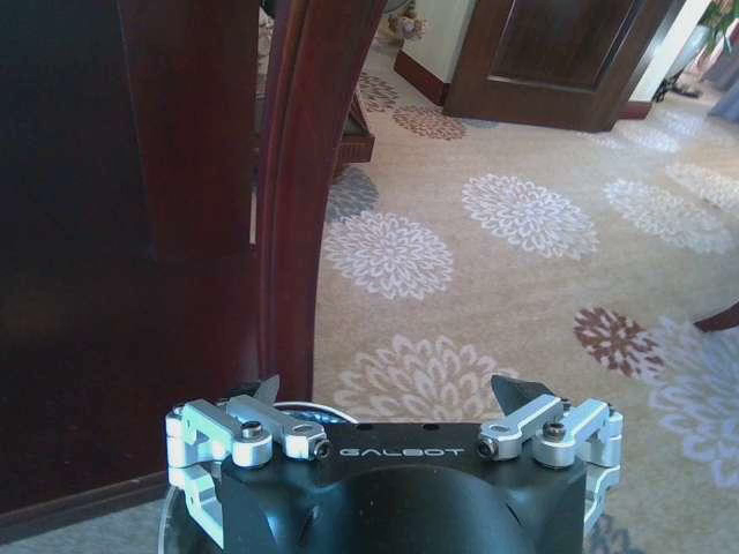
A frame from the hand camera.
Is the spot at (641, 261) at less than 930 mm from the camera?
no

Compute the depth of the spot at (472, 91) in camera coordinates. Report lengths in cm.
184.5 cm

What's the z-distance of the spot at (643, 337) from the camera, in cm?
108.3 cm

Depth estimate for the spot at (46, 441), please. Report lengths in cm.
57.7 cm

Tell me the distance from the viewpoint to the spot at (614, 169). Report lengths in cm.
182.4 cm

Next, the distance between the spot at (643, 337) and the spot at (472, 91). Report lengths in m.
1.210 m

